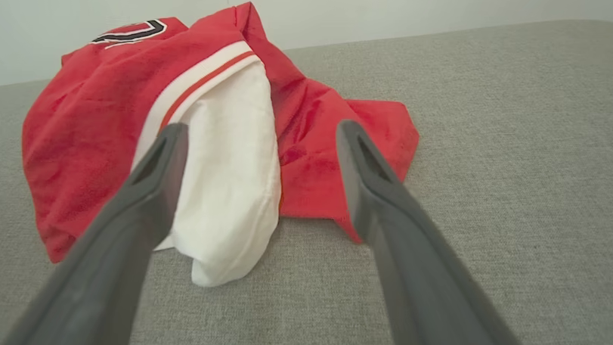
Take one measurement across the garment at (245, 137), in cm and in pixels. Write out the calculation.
True size ≈ 23.8 cm
Opposite edges: (31, 187), (397, 103)
Size in the image = √((397 − 31)² + (187 − 103)²) = 376 px
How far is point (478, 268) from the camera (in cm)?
18.3
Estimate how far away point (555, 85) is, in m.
0.301
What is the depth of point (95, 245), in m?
0.070
